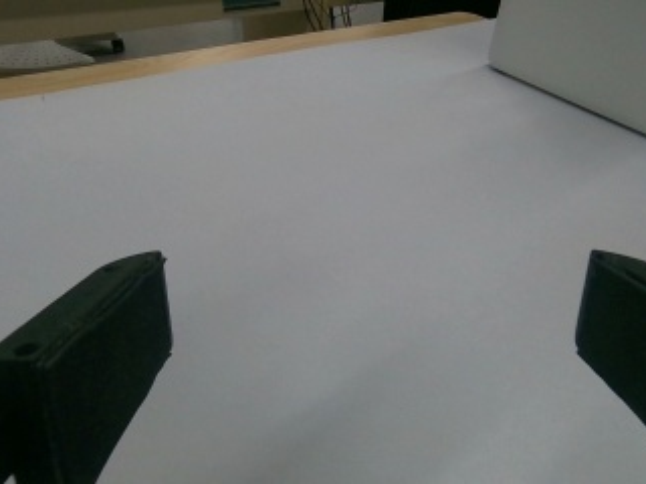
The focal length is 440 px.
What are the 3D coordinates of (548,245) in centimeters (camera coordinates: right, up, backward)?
(12.4, -0.2, -24.0)

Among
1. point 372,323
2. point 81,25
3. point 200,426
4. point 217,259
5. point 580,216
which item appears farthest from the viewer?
point 81,25

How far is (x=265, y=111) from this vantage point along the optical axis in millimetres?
331

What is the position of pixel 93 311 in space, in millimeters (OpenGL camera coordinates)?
(-36, -11, -68)

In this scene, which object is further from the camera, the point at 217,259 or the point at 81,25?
the point at 81,25

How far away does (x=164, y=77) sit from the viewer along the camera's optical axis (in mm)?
363

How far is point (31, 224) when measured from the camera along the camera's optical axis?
22.2cm

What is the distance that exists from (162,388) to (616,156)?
1.119 feet

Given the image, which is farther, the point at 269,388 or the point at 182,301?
the point at 182,301

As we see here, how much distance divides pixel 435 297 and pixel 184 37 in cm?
234.2

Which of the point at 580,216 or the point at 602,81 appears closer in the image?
the point at 580,216

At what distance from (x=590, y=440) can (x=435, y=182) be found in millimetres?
165

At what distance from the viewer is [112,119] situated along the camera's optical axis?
1.005ft

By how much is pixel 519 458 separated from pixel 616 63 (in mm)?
331

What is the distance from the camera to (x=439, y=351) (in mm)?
183

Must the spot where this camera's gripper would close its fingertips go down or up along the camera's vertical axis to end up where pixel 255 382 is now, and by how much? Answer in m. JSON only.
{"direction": "down", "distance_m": 0.046}

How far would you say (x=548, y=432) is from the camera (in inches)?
6.28

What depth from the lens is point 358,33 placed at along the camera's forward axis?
546 millimetres

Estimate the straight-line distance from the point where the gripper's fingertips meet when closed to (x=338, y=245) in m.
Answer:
0.115

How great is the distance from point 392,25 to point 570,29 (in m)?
0.270

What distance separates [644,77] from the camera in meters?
0.329

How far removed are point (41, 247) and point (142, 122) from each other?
12.9cm

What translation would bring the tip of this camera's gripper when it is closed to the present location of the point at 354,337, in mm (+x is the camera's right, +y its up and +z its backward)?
(2, -33, -72)

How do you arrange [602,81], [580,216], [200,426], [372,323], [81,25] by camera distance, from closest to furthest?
[200,426]
[372,323]
[580,216]
[602,81]
[81,25]

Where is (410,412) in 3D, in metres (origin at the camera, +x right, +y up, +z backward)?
(0.033, -0.063, -0.162)

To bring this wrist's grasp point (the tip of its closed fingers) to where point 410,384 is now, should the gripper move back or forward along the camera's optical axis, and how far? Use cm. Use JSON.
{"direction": "forward", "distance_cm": 5.7}

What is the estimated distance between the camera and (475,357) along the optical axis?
0.182 m
